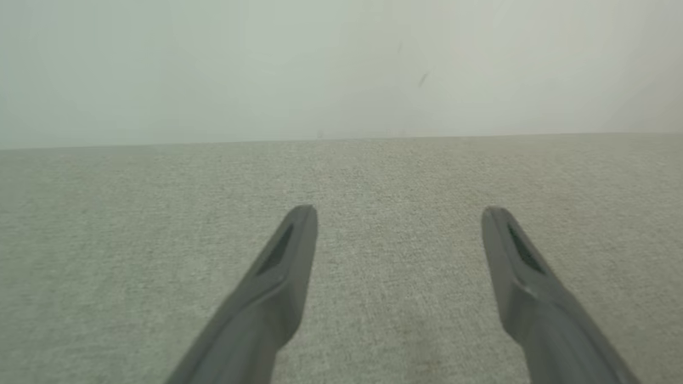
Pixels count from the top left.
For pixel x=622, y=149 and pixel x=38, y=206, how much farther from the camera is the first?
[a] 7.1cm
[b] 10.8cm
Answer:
b
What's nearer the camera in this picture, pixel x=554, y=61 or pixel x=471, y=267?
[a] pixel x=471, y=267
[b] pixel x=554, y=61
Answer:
a
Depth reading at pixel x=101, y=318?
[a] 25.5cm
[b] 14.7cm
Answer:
b
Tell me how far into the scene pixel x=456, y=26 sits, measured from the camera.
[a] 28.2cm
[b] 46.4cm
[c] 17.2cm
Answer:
b
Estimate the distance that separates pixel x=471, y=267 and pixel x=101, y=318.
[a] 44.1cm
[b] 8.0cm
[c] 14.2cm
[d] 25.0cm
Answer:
c
